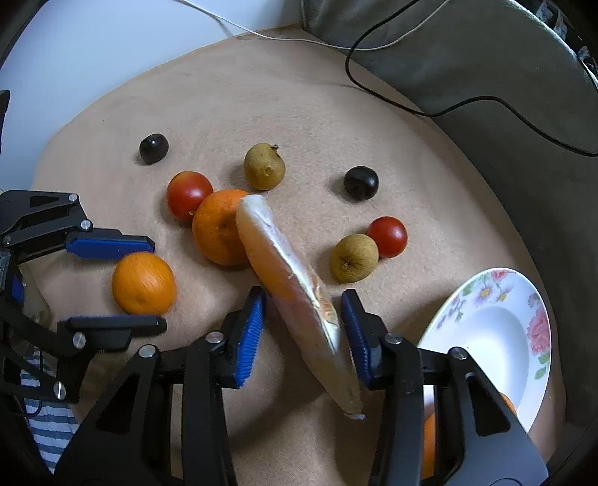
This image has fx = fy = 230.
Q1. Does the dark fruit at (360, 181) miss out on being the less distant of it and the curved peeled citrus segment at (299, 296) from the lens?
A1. Yes

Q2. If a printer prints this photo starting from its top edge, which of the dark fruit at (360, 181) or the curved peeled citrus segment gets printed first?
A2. The dark fruit

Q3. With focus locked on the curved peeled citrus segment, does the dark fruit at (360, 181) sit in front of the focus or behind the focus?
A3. Behind the focus

